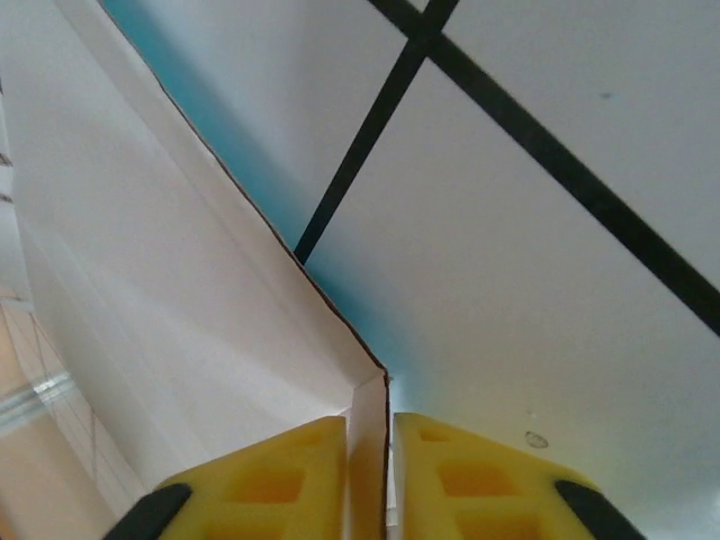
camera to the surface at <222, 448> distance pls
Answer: The surface at <222, 448> lies at roughly 0.193 meters from the camera.
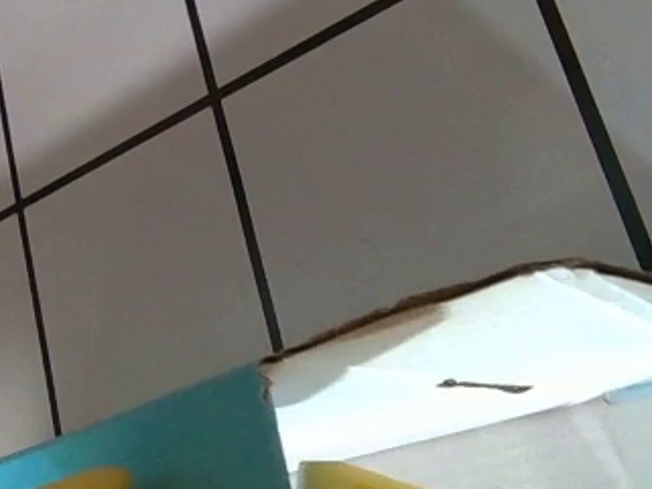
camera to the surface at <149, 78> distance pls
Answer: The surface at <149, 78> lies at roughly 0.268 meters from the camera.
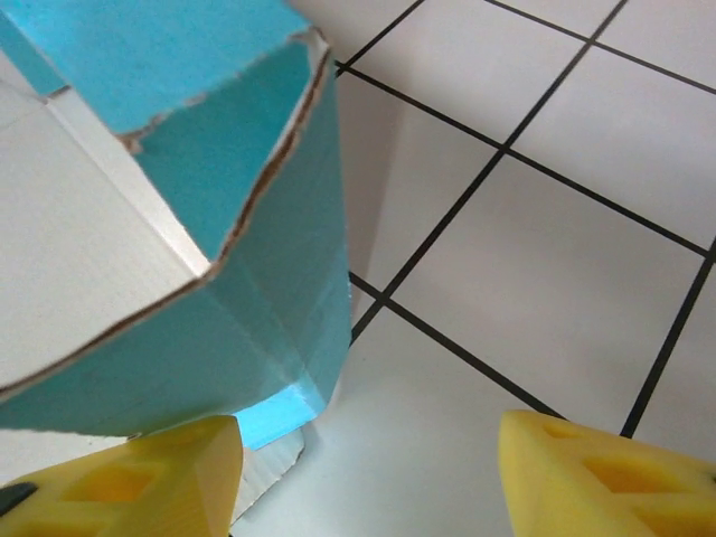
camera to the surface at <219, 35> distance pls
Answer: The surface at <219, 35> lies at roughly 0.044 meters from the camera.
